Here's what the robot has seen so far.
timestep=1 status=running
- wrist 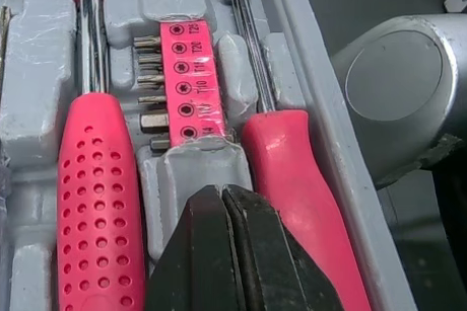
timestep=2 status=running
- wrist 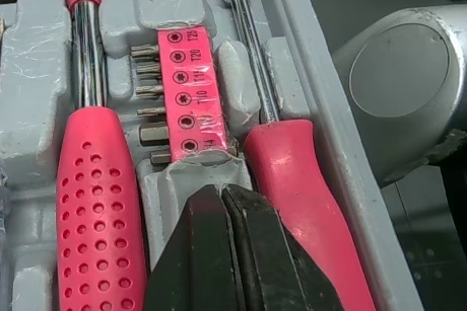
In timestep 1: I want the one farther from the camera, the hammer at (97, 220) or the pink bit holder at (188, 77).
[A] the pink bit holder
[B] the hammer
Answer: A
